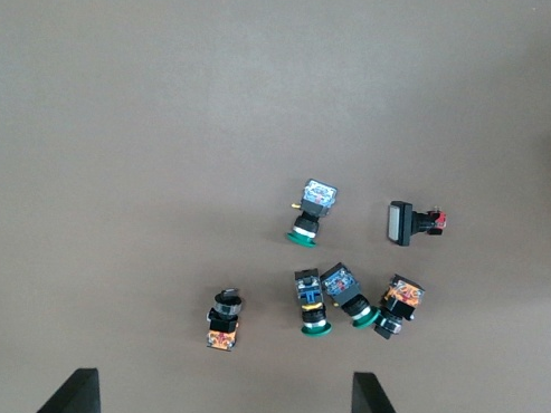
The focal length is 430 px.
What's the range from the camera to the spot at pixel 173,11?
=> Its depth is about 51.3 cm.
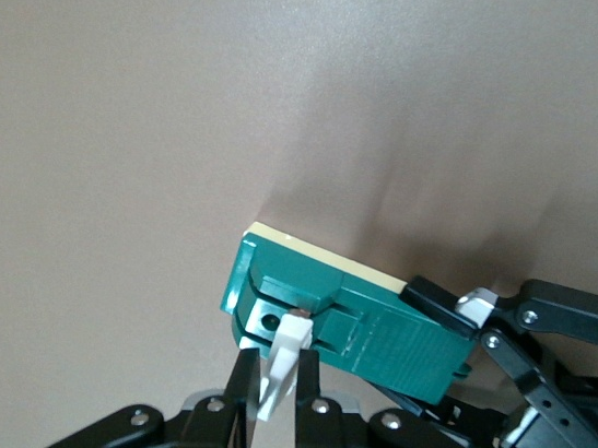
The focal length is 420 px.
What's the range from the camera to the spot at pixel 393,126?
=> Its depth is about 19.6 cm.
